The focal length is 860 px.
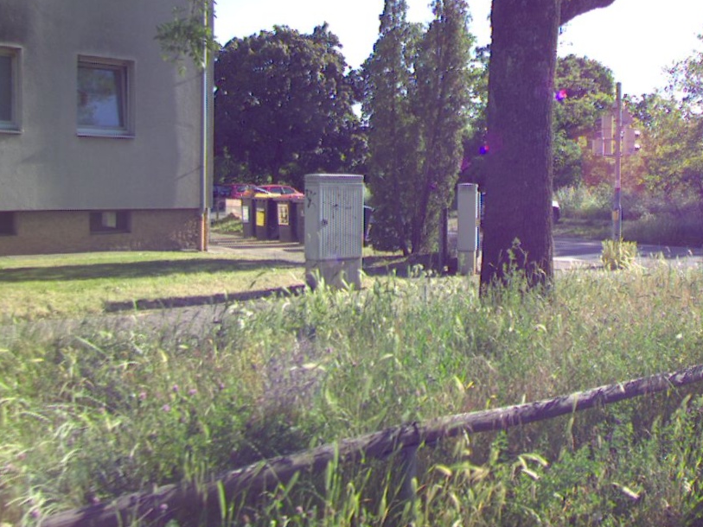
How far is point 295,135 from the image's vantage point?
54.9 m

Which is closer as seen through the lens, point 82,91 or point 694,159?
point 82,91

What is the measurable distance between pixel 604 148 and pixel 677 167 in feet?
85.3

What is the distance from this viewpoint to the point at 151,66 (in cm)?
1555

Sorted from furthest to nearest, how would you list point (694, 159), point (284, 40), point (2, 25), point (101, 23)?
point (284, 40) → point (694, 159) → point (101, 23) → point (2, 25)

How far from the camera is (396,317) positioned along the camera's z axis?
6023 mm

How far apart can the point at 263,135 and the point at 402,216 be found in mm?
41261

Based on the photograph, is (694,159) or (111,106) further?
(694,159)

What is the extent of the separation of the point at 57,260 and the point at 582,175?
3658 centimetres

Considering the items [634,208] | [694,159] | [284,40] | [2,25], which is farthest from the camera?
[284,40]

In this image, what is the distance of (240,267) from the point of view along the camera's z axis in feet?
41.4

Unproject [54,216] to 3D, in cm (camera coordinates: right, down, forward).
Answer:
(-499, -79, 1471)

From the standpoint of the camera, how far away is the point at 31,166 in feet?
47.0

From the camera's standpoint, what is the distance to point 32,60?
14.2 m

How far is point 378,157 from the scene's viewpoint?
15723 mm

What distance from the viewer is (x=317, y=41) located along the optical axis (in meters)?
55.8

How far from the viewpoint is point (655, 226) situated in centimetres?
2884

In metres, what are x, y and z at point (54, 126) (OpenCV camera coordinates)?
(-4.96, -2.23, 14.55)

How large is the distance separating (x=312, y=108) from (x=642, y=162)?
2107 cm

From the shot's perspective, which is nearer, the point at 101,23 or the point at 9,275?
the point at 9,275

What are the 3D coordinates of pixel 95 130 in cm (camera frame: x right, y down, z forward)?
(-441, -222, 1498)

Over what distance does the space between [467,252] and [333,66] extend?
5193 centimetres

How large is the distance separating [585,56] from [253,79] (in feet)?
74.0
